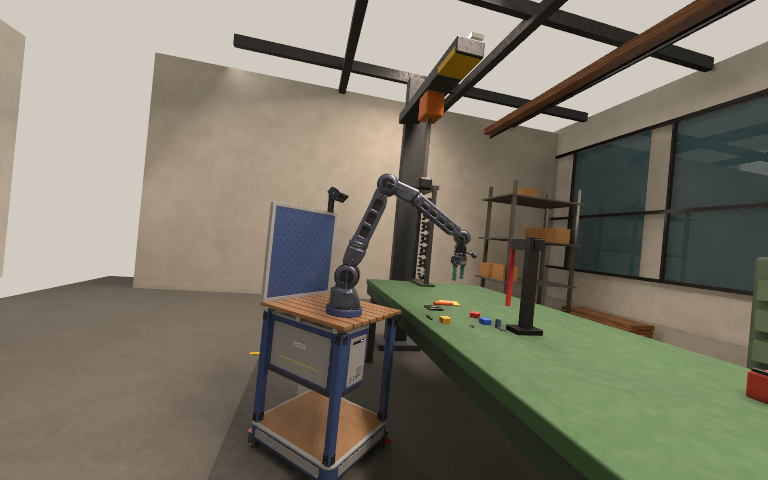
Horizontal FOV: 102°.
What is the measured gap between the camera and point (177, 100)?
576.6cm

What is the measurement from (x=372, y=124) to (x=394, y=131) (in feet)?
1.63

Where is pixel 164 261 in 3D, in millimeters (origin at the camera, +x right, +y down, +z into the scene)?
(-4057, 397, 5761)

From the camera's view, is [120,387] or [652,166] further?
[652,166]

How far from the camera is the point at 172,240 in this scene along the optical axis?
578.5cm

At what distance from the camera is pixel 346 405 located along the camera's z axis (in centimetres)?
203.9

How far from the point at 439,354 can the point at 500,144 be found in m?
6.96

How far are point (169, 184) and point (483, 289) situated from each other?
5.80 meters

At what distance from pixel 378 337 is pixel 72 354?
2.90 metres

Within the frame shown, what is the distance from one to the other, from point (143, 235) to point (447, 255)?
5994mm

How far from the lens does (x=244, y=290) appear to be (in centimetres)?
608.5

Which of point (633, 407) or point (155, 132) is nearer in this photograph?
point (633, 407)

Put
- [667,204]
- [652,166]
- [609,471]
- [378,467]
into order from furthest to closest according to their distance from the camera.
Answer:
[652,166]
[667,204]
[378,467]
[609,471]

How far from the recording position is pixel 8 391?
6.985 ft

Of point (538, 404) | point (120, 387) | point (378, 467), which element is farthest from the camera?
point (120, 387)

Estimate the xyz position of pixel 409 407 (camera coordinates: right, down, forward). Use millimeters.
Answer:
(197, 1291, 2402)

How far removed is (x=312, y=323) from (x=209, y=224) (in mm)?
5266

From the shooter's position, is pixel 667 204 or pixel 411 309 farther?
pixel 667 204

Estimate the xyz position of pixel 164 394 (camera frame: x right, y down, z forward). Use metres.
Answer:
(-1.598, 1.125, 2.269)

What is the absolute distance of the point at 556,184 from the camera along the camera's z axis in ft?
25.21

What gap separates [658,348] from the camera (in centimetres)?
155.6

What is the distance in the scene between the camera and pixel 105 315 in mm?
3942

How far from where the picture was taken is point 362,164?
6.58 m
